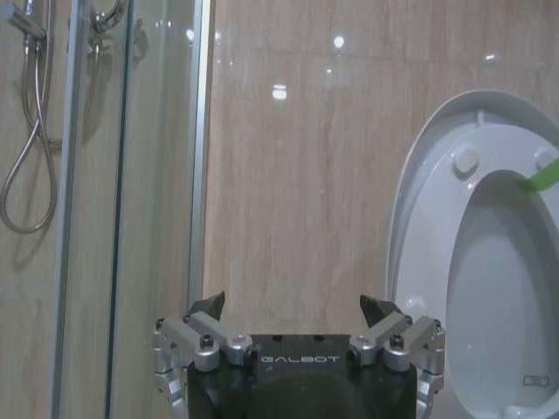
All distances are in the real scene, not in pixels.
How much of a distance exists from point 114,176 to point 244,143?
0.448 metres

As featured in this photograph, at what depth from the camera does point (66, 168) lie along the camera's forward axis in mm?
386

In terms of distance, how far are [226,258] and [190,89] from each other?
38.1 centimetres

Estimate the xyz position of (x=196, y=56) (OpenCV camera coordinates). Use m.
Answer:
(-0.248, -0.341, 0.823)

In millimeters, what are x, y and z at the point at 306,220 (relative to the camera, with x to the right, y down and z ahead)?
(74, 18, 845)

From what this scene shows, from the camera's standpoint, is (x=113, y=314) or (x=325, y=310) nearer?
(x=113, y=314)

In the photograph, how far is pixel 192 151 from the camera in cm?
81.6

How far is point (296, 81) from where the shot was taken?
858mm

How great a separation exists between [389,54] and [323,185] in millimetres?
370

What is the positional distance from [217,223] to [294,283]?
265 millimetres

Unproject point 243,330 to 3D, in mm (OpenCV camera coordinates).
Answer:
(-110, 255, 814)

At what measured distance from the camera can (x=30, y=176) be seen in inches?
31.90

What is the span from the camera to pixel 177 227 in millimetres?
742

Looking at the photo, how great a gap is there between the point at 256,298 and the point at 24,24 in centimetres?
83.4

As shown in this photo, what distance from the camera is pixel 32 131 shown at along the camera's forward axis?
805mm

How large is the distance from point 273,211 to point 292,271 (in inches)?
5.60

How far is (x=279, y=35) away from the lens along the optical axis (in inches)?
33.86

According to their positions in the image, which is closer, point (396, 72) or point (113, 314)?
point (113, 314)

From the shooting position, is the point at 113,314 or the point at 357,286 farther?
the point at 357,286

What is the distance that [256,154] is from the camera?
2.793 feet

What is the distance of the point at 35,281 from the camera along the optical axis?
800 millimetres
